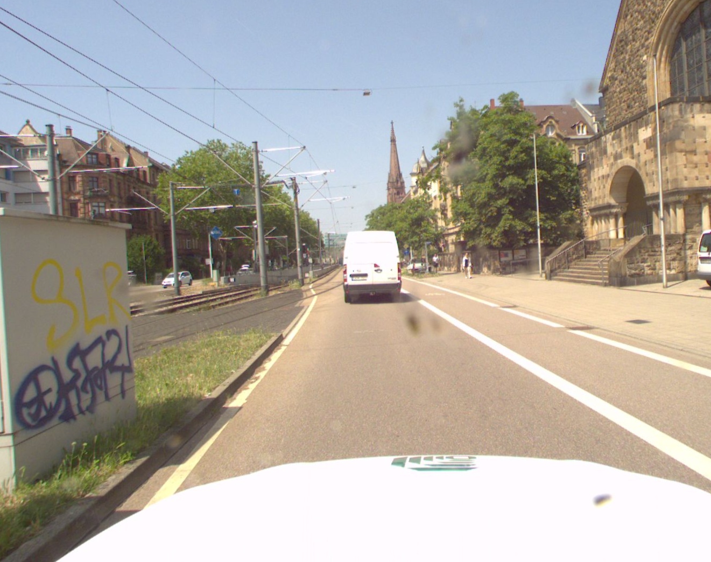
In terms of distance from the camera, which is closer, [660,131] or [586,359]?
[586,359]

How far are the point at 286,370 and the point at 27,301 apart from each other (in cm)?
413

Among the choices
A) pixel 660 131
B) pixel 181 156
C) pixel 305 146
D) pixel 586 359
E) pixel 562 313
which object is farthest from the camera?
pixel 181 156

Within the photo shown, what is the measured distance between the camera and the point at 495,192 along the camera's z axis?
1272 inches

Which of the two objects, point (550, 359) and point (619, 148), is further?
point (619, 148)

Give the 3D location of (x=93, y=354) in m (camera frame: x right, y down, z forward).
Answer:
(-2.04, 0.57, 4.54)

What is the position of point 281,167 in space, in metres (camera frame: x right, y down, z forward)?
(-3.39, -5.55, 26.18)

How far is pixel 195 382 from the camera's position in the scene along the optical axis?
6267mm

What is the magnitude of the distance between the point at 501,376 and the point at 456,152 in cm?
3533

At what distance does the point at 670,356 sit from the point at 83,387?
706 cm

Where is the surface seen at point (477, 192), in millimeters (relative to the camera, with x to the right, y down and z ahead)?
(8114, -5675, 33053)

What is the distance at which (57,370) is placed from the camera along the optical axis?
13.4ft

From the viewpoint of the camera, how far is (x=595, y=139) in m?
23.9

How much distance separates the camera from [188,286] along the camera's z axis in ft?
130

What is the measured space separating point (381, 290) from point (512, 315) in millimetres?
5915

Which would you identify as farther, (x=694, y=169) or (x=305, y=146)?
(x=305, y=146)

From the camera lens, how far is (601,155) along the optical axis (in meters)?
23.4

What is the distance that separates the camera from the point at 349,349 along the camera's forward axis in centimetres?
888

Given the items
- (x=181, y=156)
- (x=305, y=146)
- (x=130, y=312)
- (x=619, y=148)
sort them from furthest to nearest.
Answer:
(x=181, y=156)
(x=305, y=146)
(x=619, y=148)
(x=130, y=312)

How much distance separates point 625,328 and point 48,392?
9.22 m

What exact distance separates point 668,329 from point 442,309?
655 centimetres

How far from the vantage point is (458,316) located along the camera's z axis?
510 inches

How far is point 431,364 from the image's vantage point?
7412 mm
